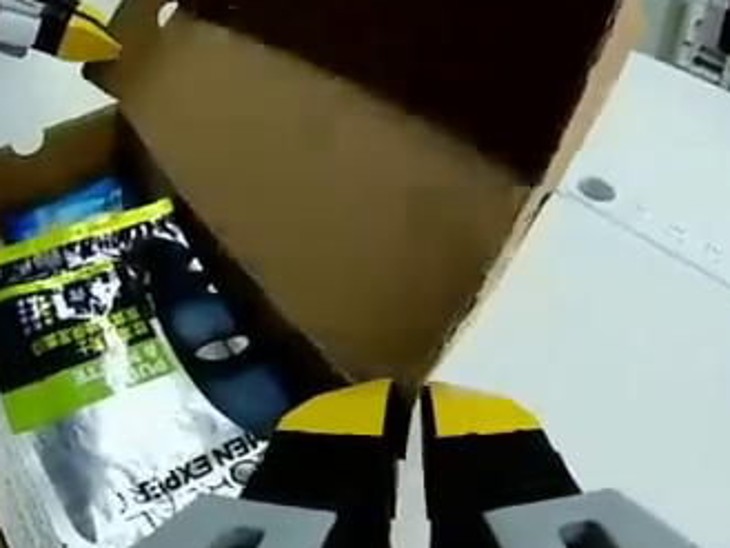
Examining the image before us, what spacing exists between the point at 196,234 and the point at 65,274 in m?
0.070

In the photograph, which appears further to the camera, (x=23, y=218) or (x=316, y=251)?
(x=23, y=218)

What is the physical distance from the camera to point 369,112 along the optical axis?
0.192 meters

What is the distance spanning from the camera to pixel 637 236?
1.138 ft

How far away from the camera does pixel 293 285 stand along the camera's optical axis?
181 millimetres

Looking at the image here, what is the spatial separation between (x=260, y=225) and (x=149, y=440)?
0.333ft

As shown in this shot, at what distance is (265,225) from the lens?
0.196m

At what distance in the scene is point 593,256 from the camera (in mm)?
332

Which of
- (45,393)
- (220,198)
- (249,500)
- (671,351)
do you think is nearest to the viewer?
(249,500)

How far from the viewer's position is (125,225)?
0.219 metres

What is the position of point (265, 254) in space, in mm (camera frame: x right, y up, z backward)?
(-41, 7, -191)

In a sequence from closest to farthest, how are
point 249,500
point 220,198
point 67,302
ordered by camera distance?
point 249,500 → point 67,302 → point 220,198

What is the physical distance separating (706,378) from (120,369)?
330mm

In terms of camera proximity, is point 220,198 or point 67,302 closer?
point 67,302

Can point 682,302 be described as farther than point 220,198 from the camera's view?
Yes

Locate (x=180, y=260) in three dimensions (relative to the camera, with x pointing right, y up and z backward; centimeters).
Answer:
(-9.0, 0.4, -21.6)

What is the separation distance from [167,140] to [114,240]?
72 millimetres

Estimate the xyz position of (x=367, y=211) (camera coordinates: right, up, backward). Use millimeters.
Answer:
(1, 24, -177)

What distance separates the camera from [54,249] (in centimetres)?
19.4

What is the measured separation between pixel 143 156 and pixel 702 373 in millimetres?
391

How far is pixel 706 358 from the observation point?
256 millimetres

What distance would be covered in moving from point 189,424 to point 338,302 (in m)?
0.075

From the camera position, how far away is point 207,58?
0.255 m
